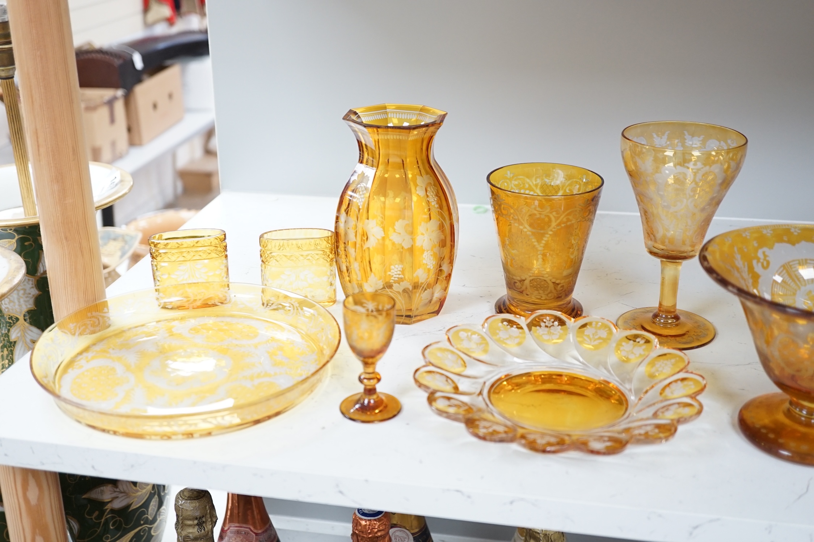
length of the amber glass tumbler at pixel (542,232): 113 mm
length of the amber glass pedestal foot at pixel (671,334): 77 mm
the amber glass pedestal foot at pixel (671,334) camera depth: 878 mm
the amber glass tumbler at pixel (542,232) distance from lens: 873 mm
